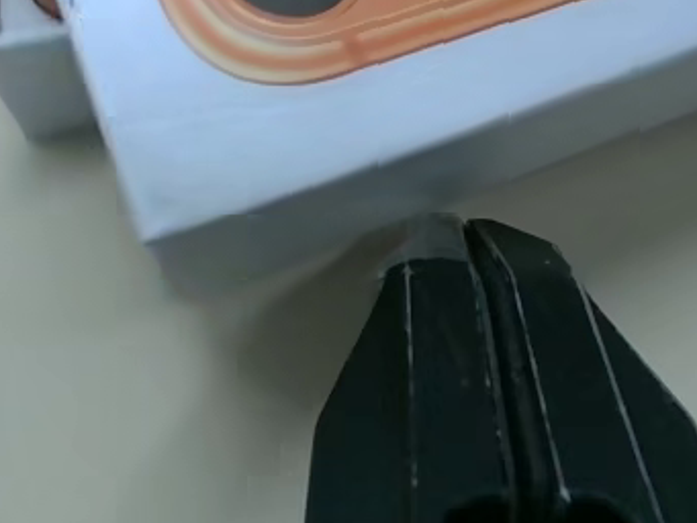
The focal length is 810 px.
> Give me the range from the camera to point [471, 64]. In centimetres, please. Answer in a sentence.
In camera coordinates, point [471, 64] has a depth of 8.2 cm.
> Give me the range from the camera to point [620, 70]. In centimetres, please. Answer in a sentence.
The distance from the camera to point [620, 70] is 8.4 cm.
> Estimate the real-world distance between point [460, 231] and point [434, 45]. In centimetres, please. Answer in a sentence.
In the real scene, point [460, 231] and point [434, 45] are separated by 2.0 cm, point to point.
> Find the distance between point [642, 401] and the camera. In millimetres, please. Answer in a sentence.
The estimated depth of point [642, 401] from the camera is 65 mm.
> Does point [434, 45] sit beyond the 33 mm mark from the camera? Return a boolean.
true
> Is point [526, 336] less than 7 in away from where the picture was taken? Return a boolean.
true
